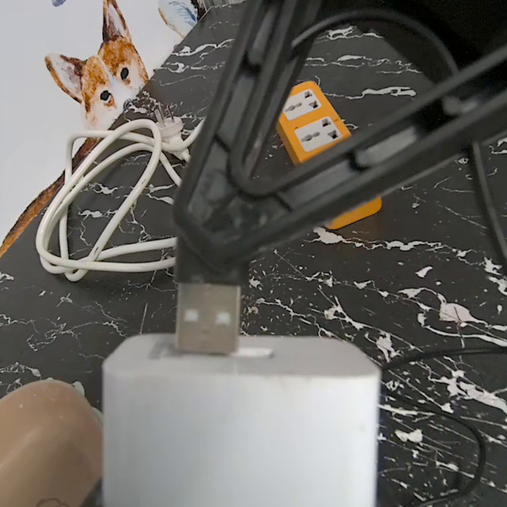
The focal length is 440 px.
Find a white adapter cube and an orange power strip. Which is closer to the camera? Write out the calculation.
White adapter cube: at (239, 467), depth ≈ 7.0 cm
Orange power strip: at (311, 123), depth ≈ 39.3 cm
Comparison: 7.0 < 39.3
Answer: white adapter cube
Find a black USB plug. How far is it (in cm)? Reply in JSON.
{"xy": [208, 322], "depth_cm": 7.7}
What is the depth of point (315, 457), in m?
0.070
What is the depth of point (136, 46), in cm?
64.0
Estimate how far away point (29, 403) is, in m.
0.263
